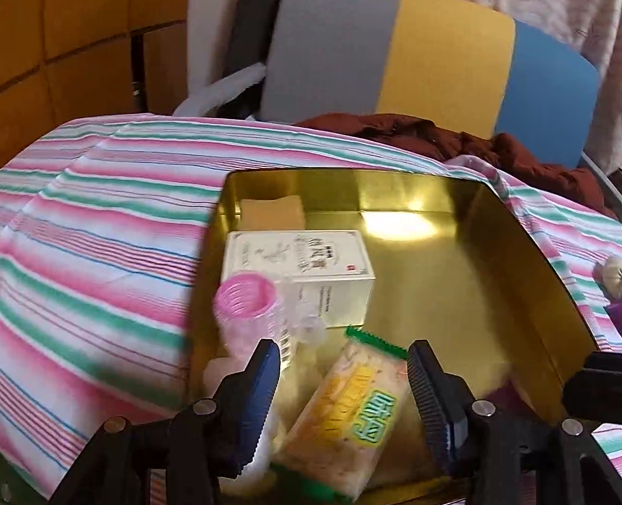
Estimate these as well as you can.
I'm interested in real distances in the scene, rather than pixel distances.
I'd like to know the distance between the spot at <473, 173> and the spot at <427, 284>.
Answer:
28.5 centimeters.
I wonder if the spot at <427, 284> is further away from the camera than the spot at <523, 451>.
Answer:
Yes.
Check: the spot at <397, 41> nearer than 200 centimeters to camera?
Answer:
Yes.
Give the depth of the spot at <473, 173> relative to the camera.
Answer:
44.5 centimeters.
